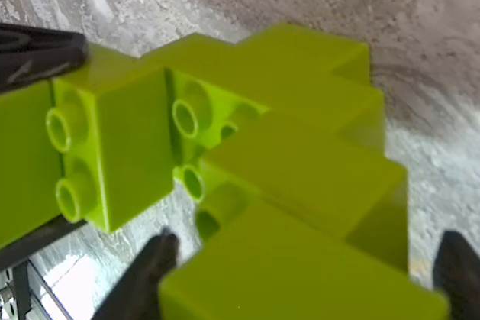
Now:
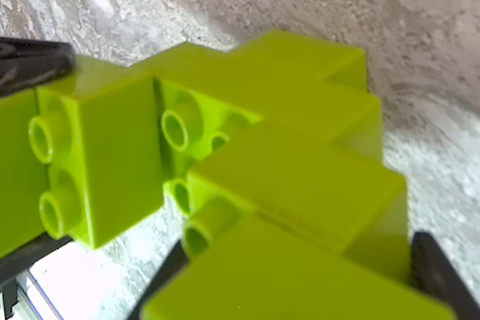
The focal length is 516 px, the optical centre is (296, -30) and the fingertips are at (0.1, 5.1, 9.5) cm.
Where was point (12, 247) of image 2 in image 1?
[27, 229]
